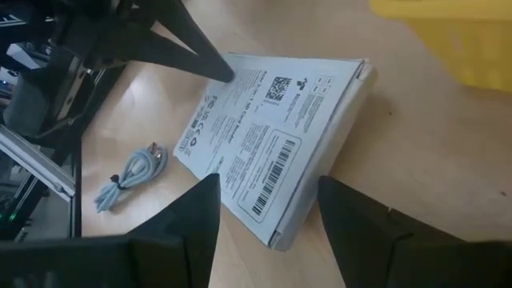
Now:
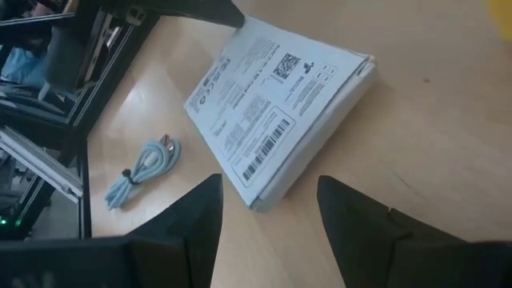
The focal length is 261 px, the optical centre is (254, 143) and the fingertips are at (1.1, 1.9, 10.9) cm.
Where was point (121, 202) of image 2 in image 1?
[109, 204]
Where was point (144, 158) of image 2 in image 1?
[132, 165]
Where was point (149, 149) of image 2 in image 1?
[136, 156]
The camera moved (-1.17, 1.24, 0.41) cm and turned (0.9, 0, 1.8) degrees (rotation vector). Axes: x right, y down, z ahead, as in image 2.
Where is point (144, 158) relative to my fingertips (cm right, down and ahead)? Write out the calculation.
Same point in image 1: (132, 165)
Lens distortion: small
Corrected for the turn = (132, 165) rotated by (-0.9, 0, -1.8) degrees = (133, 173)
Shift in y = 173 - 158 = 15 px
Pixels from centre = 173 - 143 = 30 px
Depth = (focal length * move down - pixels from centre * move ahead) / shift = (261 * 1.24 - 30 * 0.41) / 15 = (323.64 - 12.3) / 15 = 311.34 / 15 = 20.8 cm
Right of the camera = (x - centre x) * depth / focal length = (144 - 254) * 20.8 / 261 = -8.8 cm
Down from the camera = (y - centre y) * depth / focal length = (158 - 143) * 20.8 / 261 = 1.2 cm
From the fingertips = (right, down, depth) - fingertips = (-8.8, 1.2, 20.8) - (1.1, 1.9, 10.9) = (-9.9, -0.7, 9.9) cm
Between the fingers? no
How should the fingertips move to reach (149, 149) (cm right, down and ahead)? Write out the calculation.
Same point in image 1: (136, 156)
Lens distortion: small
Corrected for the turn = (136, 156) rotated by (-0.9, 0, -1.8) degrees = (136, 164)
Shift in y = 164 - 149 = 15 px
Pixels from centre = 164 - 143 = 21 px
Depth = (focal length * move down - pixels from centre * move ahead) / shift = (261 * 1.24 - 21 * 0.41) / 15 = (323.64 - 8.61) / 15 = 315.03 / 15 = 21.0 cm
Right of the camera ≈ -8.6 cm
Down from the camera ≈ 0.4 cm
From the fingertips = (right, down, depth) - fingertips = (-8.6, 0.4, 21.0) - (1.1, 1.9, 10.9) = (-9.7, -1.5, 10.1) cm
Between the fingers? no
